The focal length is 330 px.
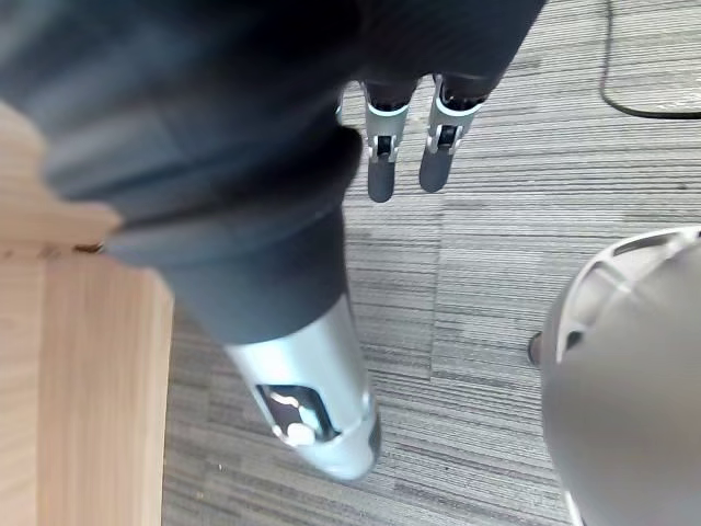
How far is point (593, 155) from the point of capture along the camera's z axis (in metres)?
0.467

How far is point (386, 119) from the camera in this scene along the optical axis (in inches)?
5.47

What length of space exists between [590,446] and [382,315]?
41.7 cm

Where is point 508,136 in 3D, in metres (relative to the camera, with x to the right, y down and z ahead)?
(0.256, -0.210, 0.505)

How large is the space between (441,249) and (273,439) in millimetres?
484

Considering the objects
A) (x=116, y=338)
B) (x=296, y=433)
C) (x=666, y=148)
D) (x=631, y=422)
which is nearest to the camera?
(x=296, y=433)

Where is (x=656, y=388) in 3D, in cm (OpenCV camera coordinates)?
(13.5, 4.9, 14.0)

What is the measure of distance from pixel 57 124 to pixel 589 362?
0.214m

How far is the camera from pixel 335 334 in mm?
89

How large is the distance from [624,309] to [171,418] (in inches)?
33.44

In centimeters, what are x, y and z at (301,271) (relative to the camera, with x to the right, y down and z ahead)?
(-0.8, -0.1, 7.1)

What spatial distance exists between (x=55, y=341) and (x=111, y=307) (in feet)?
0.689

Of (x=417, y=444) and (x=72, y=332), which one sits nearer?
(x=417, y=444)

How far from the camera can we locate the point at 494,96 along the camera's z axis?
51.5cm

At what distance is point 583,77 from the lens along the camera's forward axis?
47.5 centimetres

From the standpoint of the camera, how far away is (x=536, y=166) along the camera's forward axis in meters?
0.491

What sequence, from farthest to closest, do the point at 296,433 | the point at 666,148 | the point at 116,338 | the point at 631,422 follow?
the point at 116,338 > the point at 666,148 > the point at 631,422 > the point at 296,433

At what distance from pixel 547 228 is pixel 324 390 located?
0.502 meters

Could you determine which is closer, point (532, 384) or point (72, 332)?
point (532, 384)

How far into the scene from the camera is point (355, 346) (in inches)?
3.93

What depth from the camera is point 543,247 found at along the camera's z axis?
48.2cm

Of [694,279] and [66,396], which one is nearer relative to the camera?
[694,279]

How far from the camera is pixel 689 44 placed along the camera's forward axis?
1.415 ft
